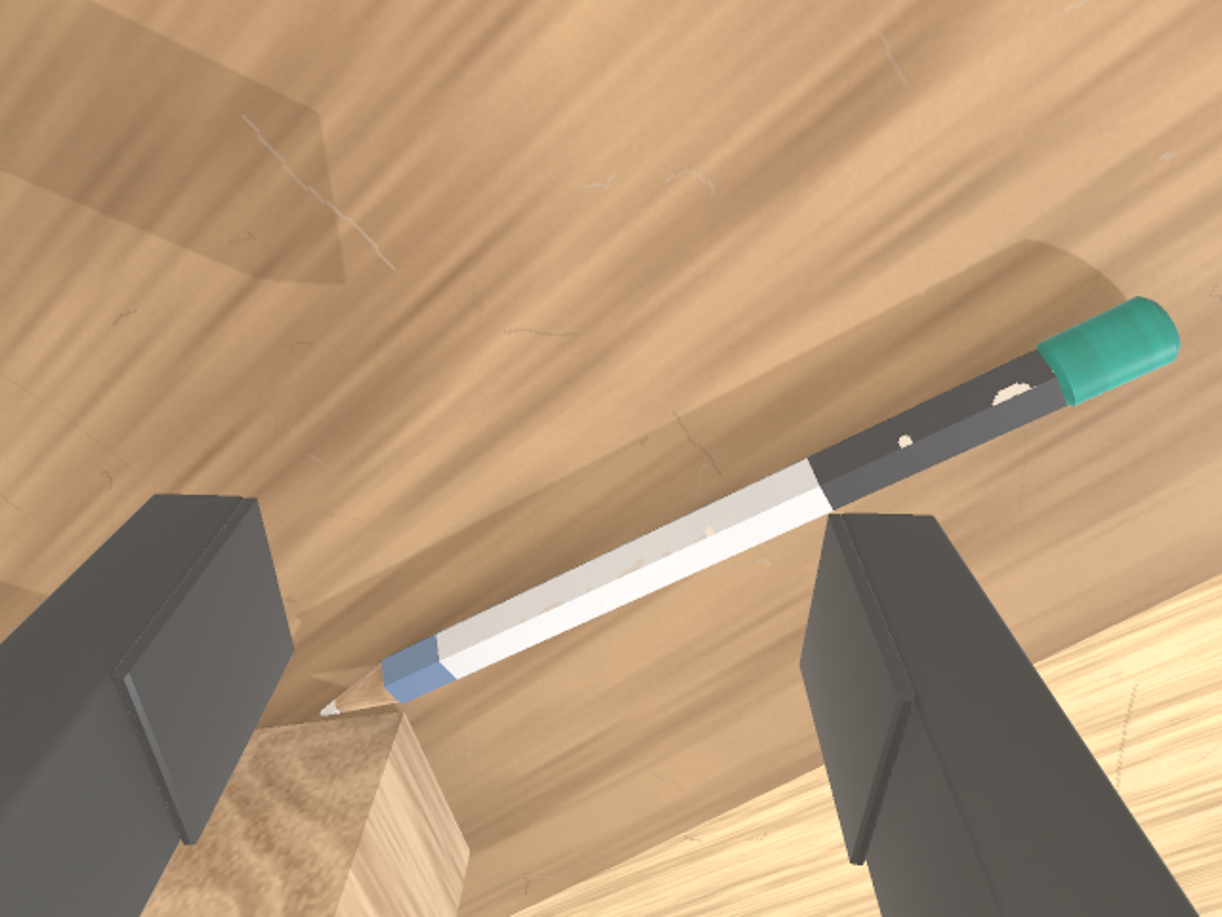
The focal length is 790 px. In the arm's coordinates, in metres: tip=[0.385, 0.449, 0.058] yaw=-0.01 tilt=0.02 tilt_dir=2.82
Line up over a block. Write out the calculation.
Block: pixel (323, 830)
Going straight down, the gripper lands at: (572, 423)
Offset right in the picture ≈ -0.038 m
Offset up in the picture ≈ -0.061 m
Picture right, in the arm's axes = (cos(yaw), sin(yaw)) = (cos(-0.01), sin(-0.01)) = (1.000, -0.010)
Picture up, in the arm's axes = (-sin(yaw), cos(yaw)) = (0.010, 1.000)
Move = offset right * picture right + offset up * picture up = -0.038 * (1.000, -0.010) + (-0.061) * (0.010, 1.000) = (-0.039, -0.061) m
Goal = tip + move = (0.385, 0.449) + (-0.039, -0.061) = (0.346, 0.388) m
Length of the move = sqrt((-0.039)^2 + (-0.061)^2) = 0.072 m
Already lined up (within 0.02 m)? 0.072 >= 0.02, so no
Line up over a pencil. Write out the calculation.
Pencil: pixel (789, 497)
Going straight down, the gripper lands at: (572, 423)
Offset right in the picture ≈ 0.031 m
Offset up in the picture ≈ -0.006 m
Picture right, in the arm's axes = (cos(yaw), sin(yaw)) = (cos(-0.01), sin(-0.01)) = (1.000, -0.010)
Picture up, in the arm's axes = (-sin(yaw), cos(yaw)) = (0.010, 1.000)
Move = offset right * picture right + offset up * picture up = 0.031 * (1.000, -0.010) + (-0.006) * (0.010, 1.000) = (0.031, -0.006) m
Goal = tip + move = (0.385, 0.449) + (0.031, -0.006) = (0.416, 0.443) m
Length of the move = sqrt(0.031^2 + (-0.006)^2) = 0.032 m
Already lined up (within 0.02 m)? 0.032 >= 0.02, so no
